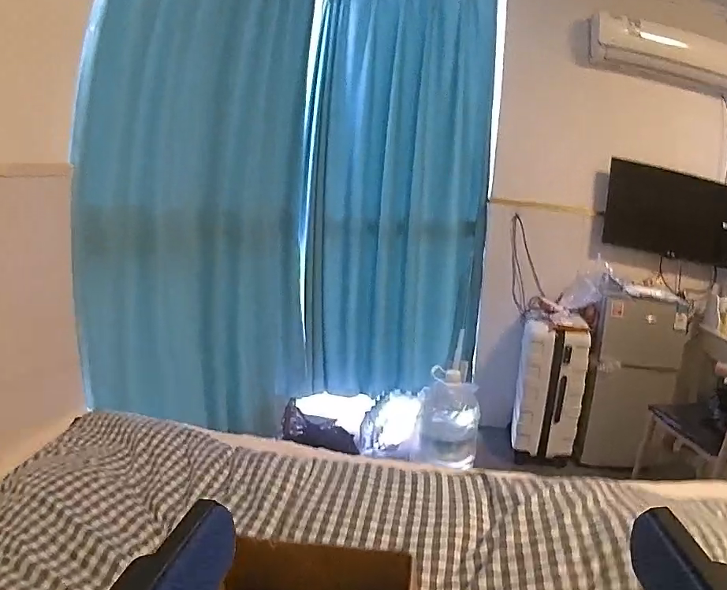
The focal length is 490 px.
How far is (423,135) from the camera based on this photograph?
236.2 cm

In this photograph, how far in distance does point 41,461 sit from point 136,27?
109.8 cm

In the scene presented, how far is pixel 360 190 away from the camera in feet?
8.157

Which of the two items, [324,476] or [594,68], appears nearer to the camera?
[324,476]

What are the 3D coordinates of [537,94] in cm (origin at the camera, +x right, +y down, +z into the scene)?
(82.3, -103.5, 218.4)

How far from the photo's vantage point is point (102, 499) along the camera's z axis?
55.8cm

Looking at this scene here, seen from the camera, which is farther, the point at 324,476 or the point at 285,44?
the point at 285,44

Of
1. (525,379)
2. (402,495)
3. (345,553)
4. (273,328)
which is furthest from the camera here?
(273,328)

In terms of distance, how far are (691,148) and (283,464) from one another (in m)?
2.387

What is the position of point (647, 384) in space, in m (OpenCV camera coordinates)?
(1.231, 0.362, 1.833)

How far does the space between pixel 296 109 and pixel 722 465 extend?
235.5 centimetres

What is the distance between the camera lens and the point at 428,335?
250.4 cm

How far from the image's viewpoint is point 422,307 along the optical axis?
248.5 cm

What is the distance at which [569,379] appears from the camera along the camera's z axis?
1.877 meters

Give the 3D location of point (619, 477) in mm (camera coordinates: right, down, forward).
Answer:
(1110, 783, 1803)

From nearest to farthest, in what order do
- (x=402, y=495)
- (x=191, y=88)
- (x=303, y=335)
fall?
(x=402, y=495) → (x=191, y=88) → (x=303, y=335)

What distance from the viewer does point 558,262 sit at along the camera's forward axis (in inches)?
87.98

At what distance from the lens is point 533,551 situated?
468 millimetres

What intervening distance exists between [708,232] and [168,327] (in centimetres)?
238.5

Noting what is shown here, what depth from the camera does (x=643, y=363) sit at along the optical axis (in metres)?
1.830

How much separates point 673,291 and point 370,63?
1948 mm

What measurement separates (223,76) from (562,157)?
62.31 inches

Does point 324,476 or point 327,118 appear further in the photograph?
point 327,118
